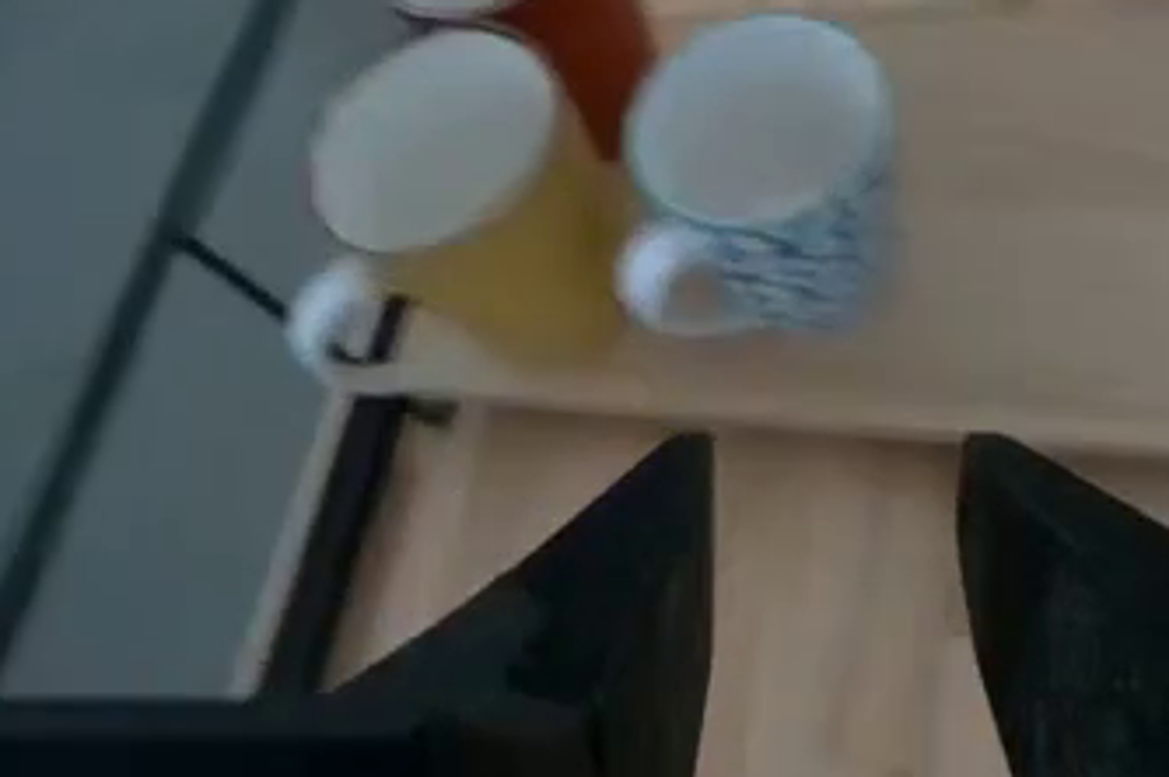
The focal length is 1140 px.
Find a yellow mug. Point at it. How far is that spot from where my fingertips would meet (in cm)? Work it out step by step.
Where the fingertips would meet: at (859, 498), depth ≈ 11.0 cm
Yellow mug: at (460, 187), depth ≈ 36.5 cm
Ahead = object depth - fingertip depth = 36.5 - 11.0 = 25.5 cm
Right of the fingertips ≈ -10.5 cm
Down from the fingertips ≈ -5.5 cm
Distance = sqrt(ahead^2 + right^2 + down^2) = sqrt(25.5^2 + (-10.5)^2 + (-5.5)^2) = 28.1 cm
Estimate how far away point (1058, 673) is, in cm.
8.2
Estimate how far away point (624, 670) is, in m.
0.064
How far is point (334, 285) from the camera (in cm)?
37.1
